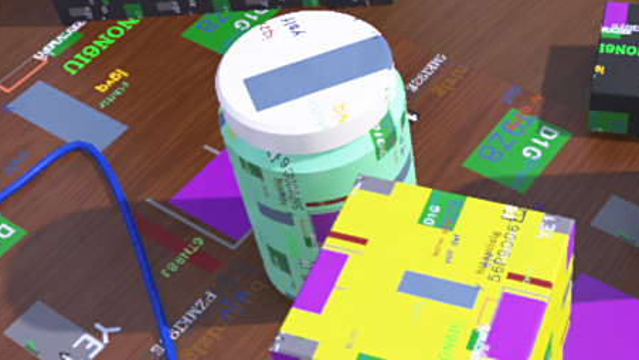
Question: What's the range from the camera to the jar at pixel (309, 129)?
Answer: 391 millimetres

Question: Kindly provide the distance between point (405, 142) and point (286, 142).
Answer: 58 millimetres

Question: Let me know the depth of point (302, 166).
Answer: 403 millimetres

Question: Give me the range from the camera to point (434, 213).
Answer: 338 millimetres

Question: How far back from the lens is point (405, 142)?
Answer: 429 millimetres

